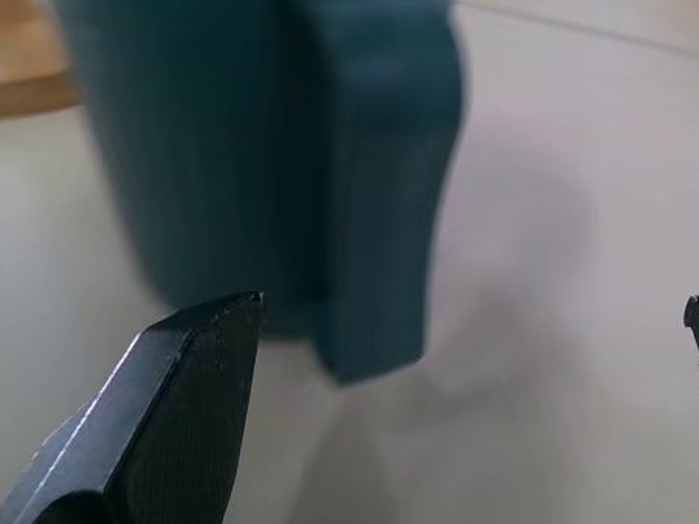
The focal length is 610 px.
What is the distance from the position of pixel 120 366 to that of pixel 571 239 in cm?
12.2

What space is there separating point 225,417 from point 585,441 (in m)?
0.07

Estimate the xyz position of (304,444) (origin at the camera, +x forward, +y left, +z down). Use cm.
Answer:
(11.3, 0.8, 3.4)

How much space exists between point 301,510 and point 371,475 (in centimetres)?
1.4

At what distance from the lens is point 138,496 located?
2.41 inches

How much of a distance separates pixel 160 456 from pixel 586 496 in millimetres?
78

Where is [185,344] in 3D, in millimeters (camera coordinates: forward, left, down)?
(75, 20, 10)

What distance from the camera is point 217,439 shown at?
0.08m

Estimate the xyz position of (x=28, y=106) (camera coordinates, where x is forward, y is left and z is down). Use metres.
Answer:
(0.216, 0.109, -0.053)

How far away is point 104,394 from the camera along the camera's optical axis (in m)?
0.07

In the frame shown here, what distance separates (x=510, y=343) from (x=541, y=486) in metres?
0.03

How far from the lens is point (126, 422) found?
2.50 inches

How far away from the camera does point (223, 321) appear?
3.35 inches

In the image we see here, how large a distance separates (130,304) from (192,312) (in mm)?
61

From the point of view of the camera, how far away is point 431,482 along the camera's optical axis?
109mm

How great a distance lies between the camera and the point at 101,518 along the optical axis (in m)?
0.06

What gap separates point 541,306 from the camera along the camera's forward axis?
0.14m

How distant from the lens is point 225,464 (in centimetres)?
7.9
